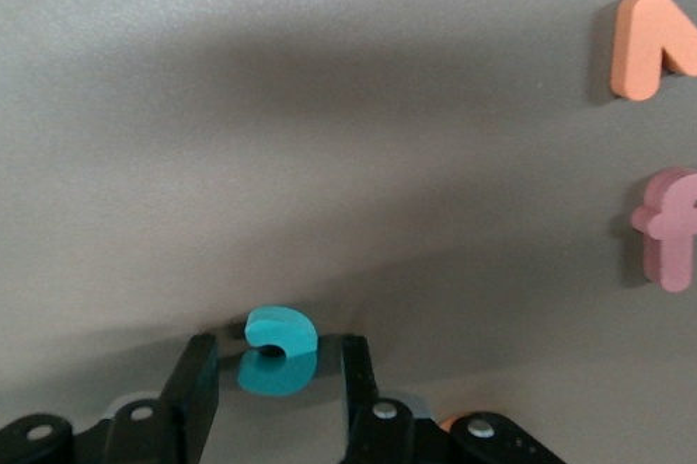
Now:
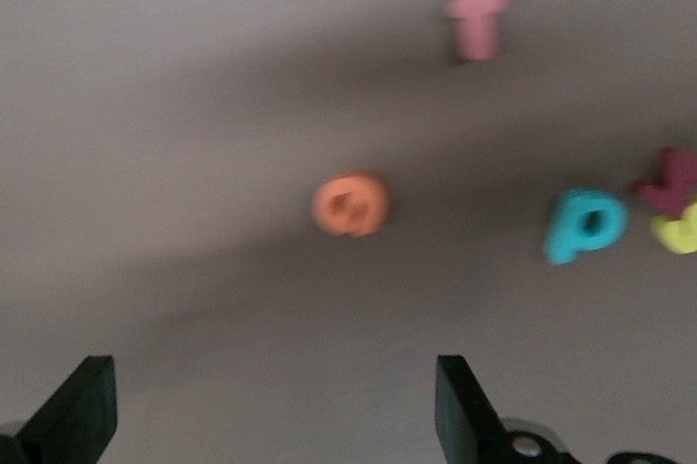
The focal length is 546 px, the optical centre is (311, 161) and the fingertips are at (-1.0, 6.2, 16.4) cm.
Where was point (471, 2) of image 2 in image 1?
[674, 219]
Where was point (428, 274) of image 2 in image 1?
out of view
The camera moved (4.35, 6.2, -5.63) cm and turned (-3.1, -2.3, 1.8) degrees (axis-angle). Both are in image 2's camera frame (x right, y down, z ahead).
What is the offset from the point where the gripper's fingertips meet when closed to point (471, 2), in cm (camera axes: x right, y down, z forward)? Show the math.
Same point in image 1: (674, 219)
Lens distortion: small
With the camera's turn undone = (674, 219) rotated by (3.1, 2.3, -1.8) degrees = (706, 178)
Parallax in x = 706 - 471 = 235 px
Pixels from centre = 706 - 311 = 395 px
Depth = (focal length × move right - pixels from centre × move ahead) / parallax = (546 × 4.35 - 395 × (-5.63)) / 235 = (2375.1 - (-2223.85)) / 235 = 4598.95 / 235 = 19.6 cm
Right of the camera = (x - centre x) × depth / focal length = (471 - 311) × 19.6 / 546 = 5.7 cm
Down from the camera = (y - centre y) × depth / focal length = (2 - 161) × 19.6 / 546 = -5.7 cm
Offset = (right, down, depth) - fingertips = (5.7, -5.7, 19.6) - (-1.0, 6.2, 16.4) = (6.7, -11.9, 3.2) cm
If I closed now, would that point be between the fingertips? no
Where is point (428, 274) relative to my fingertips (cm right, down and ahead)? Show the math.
Same point in image 1: out of view, so can't triangulate
Depth ≈ 23.4 cm
Right of the camera = (x - centre x) × depth / focal length = (428 - 311) × 23.4 / 546 = 5.0 cm
Down from the camera = (y - centre y) × depth / focal length = (274 - 161) × 23.4 / 546 = 4.8 cm
Offset = (right, down, depth) - fingertips = (5.0, 4.8, 23.4) - (-1.0, 6.2, 16.4) = (6.0, -1.4, 7.0) cm
If I closed now, would that point be between the fingertips? no
